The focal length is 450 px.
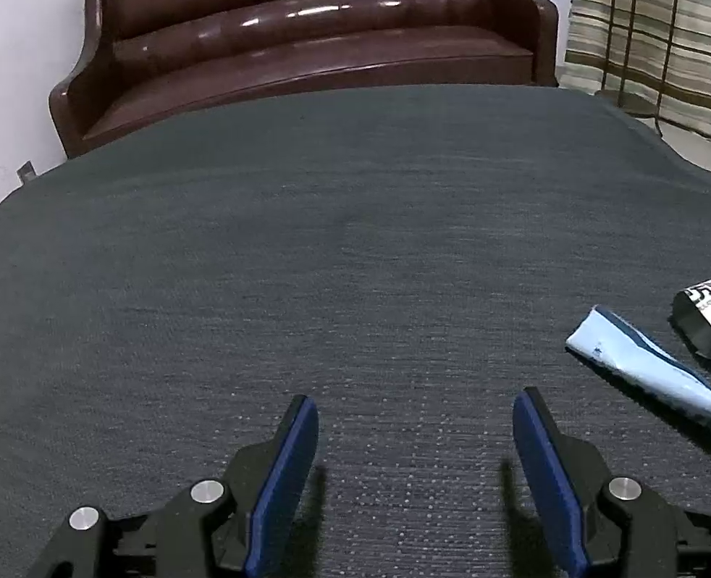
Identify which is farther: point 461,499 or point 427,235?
point 427,235

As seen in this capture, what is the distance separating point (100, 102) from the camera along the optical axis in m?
1.436

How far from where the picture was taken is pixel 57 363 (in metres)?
0.194

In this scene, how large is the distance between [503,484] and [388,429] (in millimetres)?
44

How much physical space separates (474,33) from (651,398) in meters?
1.829

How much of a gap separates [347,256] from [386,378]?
7.8cm

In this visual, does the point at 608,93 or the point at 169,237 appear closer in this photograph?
the point at 169,237

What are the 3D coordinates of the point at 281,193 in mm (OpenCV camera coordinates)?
(-48, -60, 279)

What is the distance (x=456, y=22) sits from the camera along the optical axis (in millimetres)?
1633

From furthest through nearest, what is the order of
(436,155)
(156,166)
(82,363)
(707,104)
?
(707,104), (156,166), (436,155), (82,363)

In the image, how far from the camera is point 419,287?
20.2cm

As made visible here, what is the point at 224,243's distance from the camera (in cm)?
24.6

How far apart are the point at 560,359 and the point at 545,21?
5.260ft

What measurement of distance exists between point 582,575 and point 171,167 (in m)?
0.378

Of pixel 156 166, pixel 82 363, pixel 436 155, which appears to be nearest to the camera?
pixel 82 363

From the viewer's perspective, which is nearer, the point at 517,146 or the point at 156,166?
the point at 517,146

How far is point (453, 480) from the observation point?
0.133 metres

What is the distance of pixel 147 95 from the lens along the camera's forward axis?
1469 mm

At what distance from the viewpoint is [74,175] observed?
1.257 feet

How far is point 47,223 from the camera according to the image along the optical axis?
12.39 inches

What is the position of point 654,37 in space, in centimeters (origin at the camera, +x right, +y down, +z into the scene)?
(121.9, -108.9, 134.8)

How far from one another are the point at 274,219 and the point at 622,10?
6.564ft

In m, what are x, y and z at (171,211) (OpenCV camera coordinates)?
(-0.127, -0.053, 0.285)
